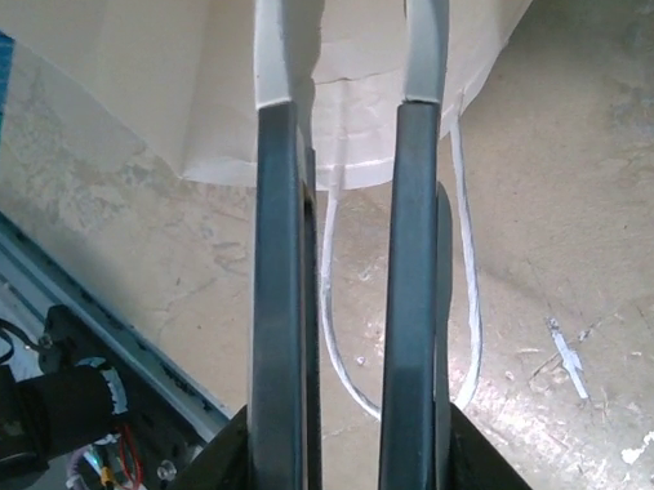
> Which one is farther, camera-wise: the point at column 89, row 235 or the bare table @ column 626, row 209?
Looks like the point at column 89, row 235.
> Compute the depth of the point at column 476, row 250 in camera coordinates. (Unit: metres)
Somewhere near 0.245 metres.
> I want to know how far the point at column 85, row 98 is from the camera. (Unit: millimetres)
Maybe 421 millimetres.
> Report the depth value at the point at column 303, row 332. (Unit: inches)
3.1 inches or so.
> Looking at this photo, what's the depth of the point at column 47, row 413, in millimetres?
I'd say 353 millimetres.
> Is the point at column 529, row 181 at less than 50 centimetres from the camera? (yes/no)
Yes
